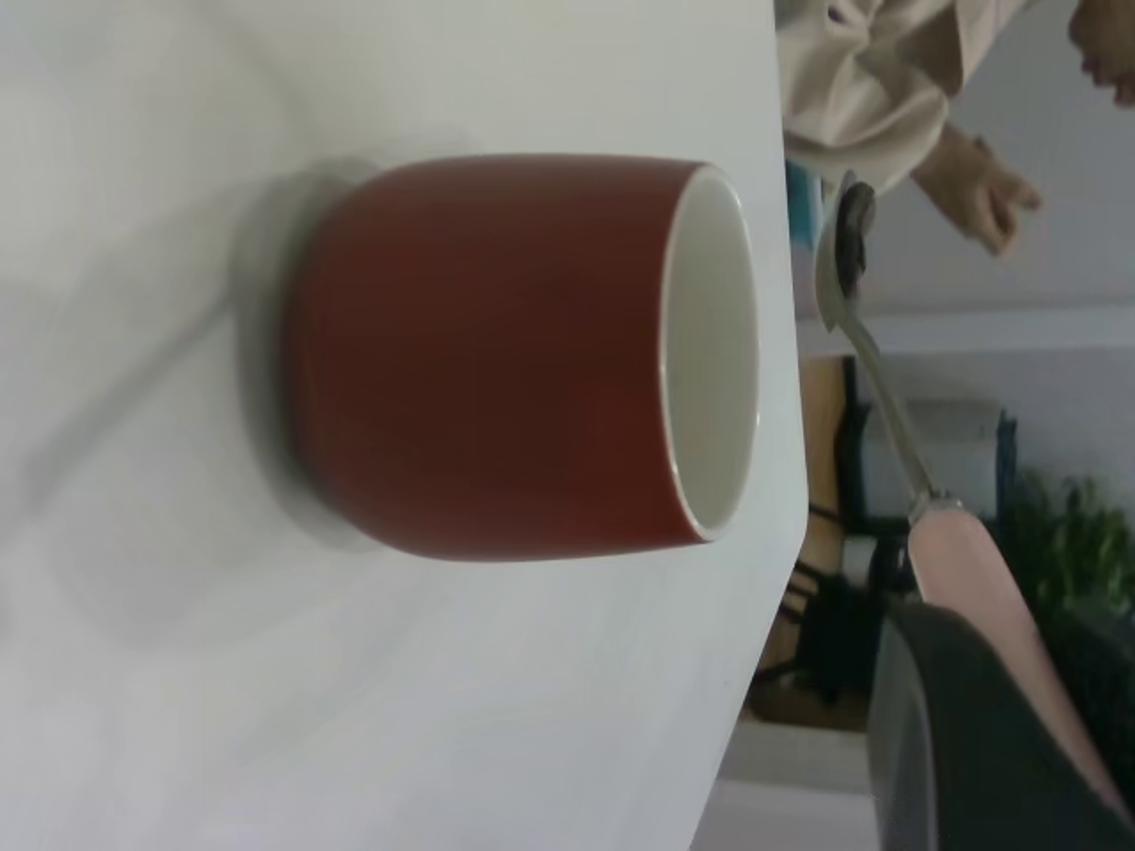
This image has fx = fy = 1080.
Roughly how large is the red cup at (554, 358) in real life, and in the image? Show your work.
Actual size ≈ 11.2 cm
Endpoints: (284, 358), (756, 358)
Apparent size = 756 - 284 = 472 px
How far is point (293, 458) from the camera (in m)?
0.24
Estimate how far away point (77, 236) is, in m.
0.19
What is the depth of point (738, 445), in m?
0.26
